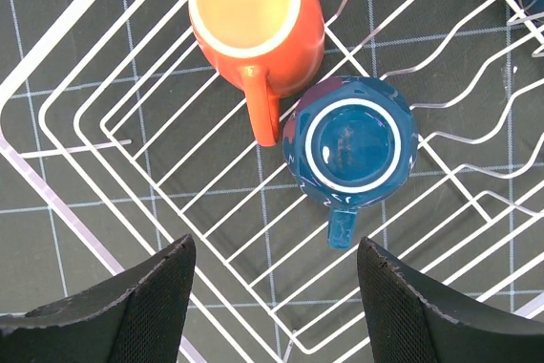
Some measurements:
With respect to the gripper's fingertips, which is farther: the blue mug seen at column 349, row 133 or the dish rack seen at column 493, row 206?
the dish rack
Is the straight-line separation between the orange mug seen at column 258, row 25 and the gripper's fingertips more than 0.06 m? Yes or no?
yes
